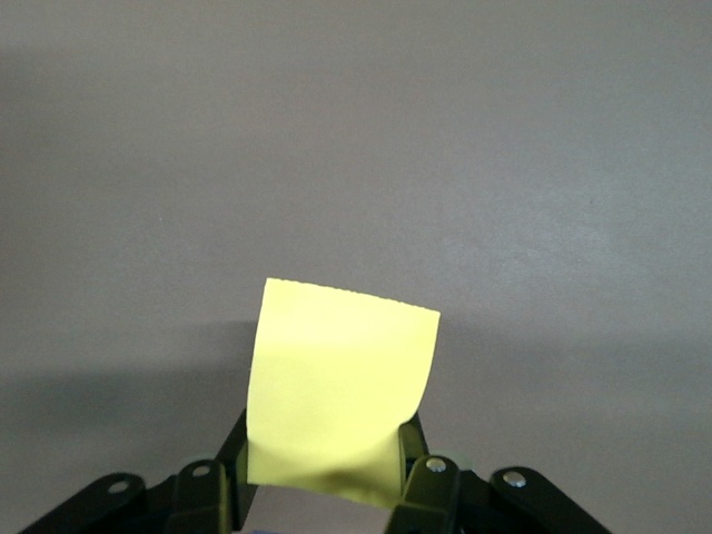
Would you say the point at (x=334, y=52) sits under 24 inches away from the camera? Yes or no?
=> Yes.
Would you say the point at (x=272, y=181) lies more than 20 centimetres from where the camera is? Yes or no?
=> Yes.
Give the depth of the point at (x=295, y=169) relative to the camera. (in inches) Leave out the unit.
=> 10.0
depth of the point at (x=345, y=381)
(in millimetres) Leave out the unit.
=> 131
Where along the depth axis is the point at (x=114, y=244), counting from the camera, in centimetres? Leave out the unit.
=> 24.8
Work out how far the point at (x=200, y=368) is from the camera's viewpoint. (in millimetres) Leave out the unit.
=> 240
